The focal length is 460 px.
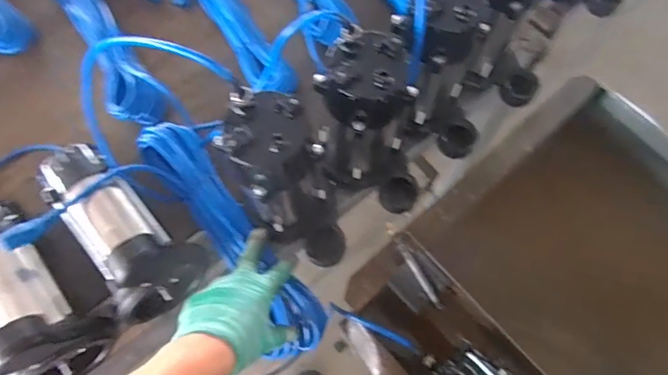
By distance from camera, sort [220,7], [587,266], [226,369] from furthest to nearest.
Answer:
[587,266], [220,7], [226,369]

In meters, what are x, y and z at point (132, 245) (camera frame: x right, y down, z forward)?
(-0.210, 0.061, 0.489)

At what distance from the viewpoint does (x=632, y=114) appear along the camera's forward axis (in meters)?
0.720

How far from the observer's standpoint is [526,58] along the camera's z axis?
766 mm

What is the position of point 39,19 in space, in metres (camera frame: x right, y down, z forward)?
(-0.490, -0.281, 0.785)

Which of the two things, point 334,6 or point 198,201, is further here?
point 334,6

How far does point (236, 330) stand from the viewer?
1.550 ft

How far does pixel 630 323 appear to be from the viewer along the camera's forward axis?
810 mm

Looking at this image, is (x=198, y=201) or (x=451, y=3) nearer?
(x=451, y=3)

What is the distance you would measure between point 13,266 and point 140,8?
448 millimetres

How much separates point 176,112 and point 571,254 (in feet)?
2.440

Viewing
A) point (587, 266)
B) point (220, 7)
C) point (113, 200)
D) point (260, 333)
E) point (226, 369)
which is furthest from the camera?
point (587, 266)

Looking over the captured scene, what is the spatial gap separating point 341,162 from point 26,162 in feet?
1.530

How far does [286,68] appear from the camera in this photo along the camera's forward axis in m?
0.713

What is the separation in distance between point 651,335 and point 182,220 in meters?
0.818

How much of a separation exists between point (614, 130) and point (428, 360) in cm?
49.6

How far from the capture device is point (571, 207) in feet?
2.736

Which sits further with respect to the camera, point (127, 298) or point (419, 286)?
point (419, 286)

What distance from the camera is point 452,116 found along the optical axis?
2.278ft

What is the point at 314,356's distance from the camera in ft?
4.331

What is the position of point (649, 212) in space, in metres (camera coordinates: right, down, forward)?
(0.544, 0.044, 0.772)

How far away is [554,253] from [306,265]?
2.023 ft

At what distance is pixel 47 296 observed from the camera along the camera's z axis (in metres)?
0.558
